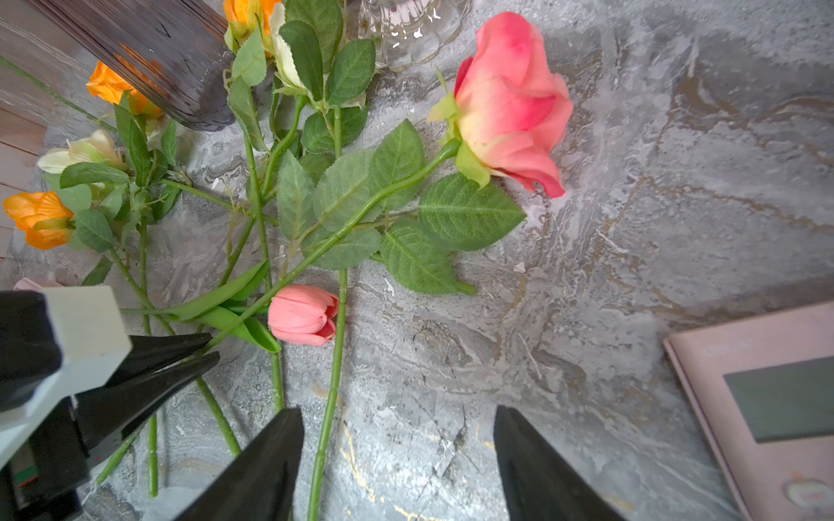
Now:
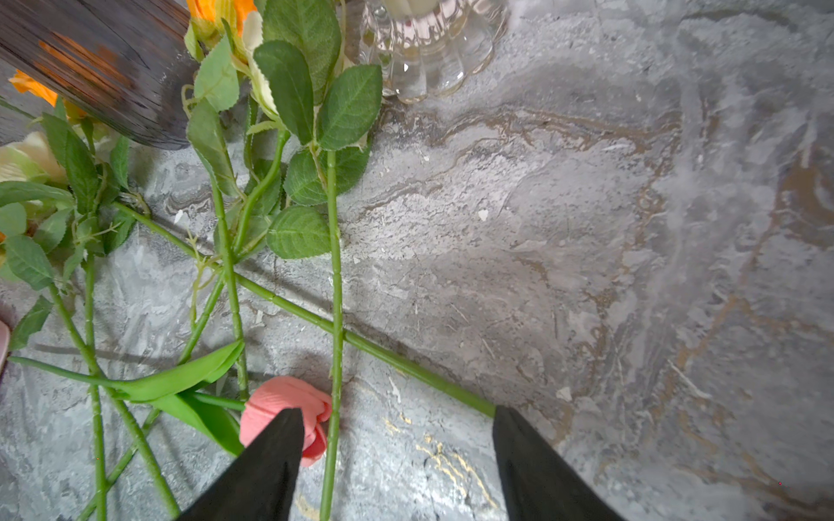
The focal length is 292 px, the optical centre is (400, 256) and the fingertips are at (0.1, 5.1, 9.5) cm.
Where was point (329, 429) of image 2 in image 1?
[337, 322]
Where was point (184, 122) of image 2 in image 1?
[223, 103]
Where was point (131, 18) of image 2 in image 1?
[186, 23]
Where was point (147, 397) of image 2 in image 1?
[193, 315]
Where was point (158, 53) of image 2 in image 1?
[204, 51]
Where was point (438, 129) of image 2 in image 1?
[421, 87]
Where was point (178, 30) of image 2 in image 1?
[220, 31]
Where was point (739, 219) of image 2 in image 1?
[645, 120]
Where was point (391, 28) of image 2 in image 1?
[381, 15]
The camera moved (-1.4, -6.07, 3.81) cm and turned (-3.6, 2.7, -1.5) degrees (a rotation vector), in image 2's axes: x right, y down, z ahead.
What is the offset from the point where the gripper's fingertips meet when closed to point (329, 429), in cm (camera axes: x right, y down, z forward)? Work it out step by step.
In image 1: (337, 322)
Lens distortion: small
Corrected for the turn = (337, 322) rotated by (3.6, -2.7, 1.5) degrees = (322, 302)
Parallax in y = 302 - 429 = -127 px
Pixels from centre = 302 - 256 = 46 px
Depth = (focal length × move down - pixels from centre × move ahead) / parallax = (292 × (-6.07) - 46 × 3.81) / (-127) = (-1772.44 - 175.26) / (-127) = -1947.7 / (-127) = 15.3 cm
Right of the camera ≈ -3.7 cm
Down from the camera ≈ 8.5 cm
Offset = (right, down, depth) - fingertips = (-3.7, 8.5, 15.3) - (0.1, 5.1, 9.5) = (-3.8, 3.4, 5.8) cm
Would the fingertips close on that exact spot? no
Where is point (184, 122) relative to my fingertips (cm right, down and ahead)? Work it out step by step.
In image 1: (223, 103)
Lens distortion: small, but non-square pixels can throw off triangulation
Depth by eye ≈ 22.2 cm
Right of the camera ≈ -16.4 cm
Down from the camera ≈ -9.6 cm
Offset = (right, down, depth) - fingertips = (-16.4, -9.6, 22.2) - (0.1, 5.1, 9.5) = (-16.5, -14.7, 12.7) cm
Would the fingertips close on that exact spot? no
